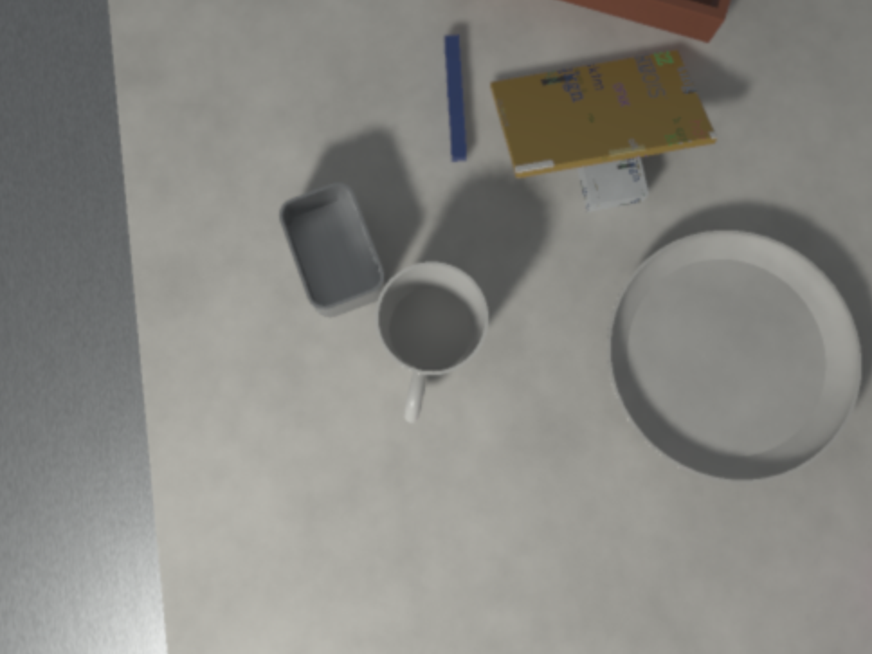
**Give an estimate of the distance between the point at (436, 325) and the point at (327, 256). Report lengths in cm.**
9.2 centimeters.

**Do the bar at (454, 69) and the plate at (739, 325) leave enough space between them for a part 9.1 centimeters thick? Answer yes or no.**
Yes.

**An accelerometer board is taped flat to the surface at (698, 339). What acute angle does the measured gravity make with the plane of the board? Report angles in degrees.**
90 degrees.

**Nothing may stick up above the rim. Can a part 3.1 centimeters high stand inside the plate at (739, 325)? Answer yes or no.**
No.

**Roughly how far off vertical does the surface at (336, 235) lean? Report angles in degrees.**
90 degrees.

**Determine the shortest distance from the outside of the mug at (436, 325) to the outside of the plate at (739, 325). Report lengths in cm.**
8.7 centimeters.

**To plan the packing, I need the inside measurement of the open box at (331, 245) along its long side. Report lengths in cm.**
7.6 centimeters.

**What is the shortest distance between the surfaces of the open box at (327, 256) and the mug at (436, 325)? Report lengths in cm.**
0.7 centimeters.

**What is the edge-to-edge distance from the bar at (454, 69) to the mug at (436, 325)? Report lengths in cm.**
9.2 centimeters.

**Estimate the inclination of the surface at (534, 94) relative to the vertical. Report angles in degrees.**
67 degrees.

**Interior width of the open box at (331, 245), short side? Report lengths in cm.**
4.9 centimeters.

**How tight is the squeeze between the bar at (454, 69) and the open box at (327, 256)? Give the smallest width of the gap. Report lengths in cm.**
7.6 centimeters.

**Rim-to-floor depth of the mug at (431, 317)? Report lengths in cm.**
5.9 centimeters.

